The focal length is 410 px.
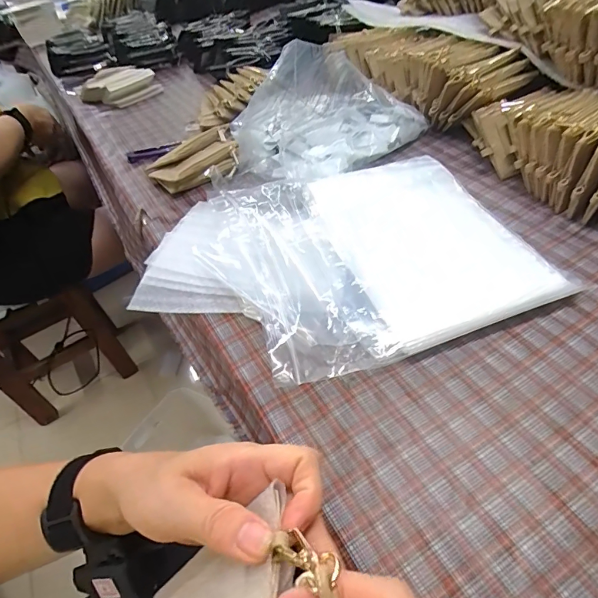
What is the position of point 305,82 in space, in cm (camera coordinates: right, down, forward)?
(0.7, -25.4, 47.9)

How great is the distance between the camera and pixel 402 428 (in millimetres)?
274

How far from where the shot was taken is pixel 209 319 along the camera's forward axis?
354 millimetres

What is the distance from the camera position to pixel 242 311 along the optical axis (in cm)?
35.5

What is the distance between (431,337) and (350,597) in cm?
19.5

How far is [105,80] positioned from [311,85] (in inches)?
18.00

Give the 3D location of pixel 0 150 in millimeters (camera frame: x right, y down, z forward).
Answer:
(-450, -223, 614)

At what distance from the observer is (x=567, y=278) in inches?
12.98

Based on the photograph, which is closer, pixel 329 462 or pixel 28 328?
pixel 329 462

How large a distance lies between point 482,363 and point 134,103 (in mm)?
732

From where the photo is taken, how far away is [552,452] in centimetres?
25.4

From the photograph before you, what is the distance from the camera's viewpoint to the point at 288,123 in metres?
0.52

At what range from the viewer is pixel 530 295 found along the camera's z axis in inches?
12.64

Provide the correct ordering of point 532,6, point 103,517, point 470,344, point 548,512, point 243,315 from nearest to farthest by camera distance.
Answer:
1. point 548,512
2. point 103,517
3. point 470,344
4. point 243,315
5. point 532,6

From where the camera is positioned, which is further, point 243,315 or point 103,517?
point 243,315

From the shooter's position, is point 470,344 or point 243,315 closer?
point 470,344

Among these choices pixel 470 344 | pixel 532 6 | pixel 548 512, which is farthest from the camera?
pixel 532 6

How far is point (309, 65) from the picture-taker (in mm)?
465

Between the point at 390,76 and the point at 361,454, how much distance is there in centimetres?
52.8

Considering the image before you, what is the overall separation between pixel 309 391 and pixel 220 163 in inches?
13.02

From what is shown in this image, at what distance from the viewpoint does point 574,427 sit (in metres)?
0.27

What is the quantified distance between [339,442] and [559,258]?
0.27m

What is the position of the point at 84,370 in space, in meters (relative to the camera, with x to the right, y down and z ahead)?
(-0.595, 0.198, 1.130)
